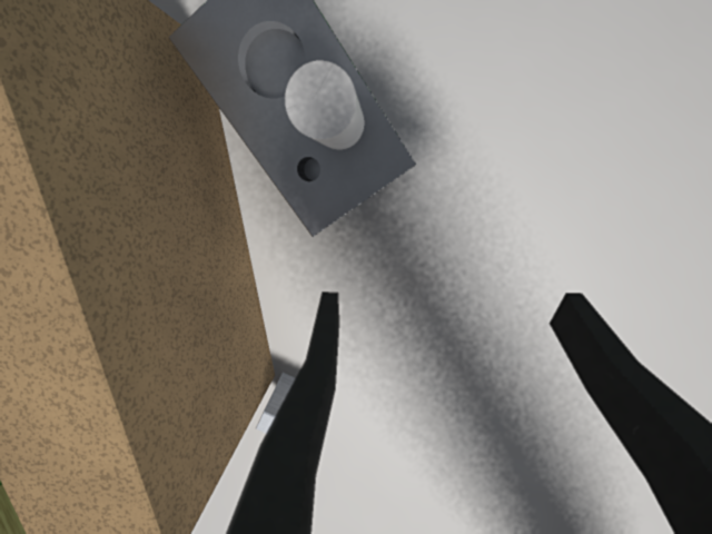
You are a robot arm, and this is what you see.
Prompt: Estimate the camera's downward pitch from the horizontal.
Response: 74 degrees

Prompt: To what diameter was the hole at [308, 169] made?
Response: 13 millimeters

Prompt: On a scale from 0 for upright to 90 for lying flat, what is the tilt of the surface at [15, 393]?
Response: 90 degrees

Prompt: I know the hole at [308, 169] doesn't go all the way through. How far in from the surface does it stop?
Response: 18 millimeters

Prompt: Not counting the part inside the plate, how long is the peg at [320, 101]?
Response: 55 millimeters

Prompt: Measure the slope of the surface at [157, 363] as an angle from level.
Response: 90 degrees

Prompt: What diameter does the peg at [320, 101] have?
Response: 25 millimeters

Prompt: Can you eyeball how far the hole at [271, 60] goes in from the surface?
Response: 9 millimeters

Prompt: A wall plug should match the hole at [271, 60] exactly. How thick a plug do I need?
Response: 34 millimeters

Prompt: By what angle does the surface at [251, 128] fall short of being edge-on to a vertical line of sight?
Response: 90 degrees

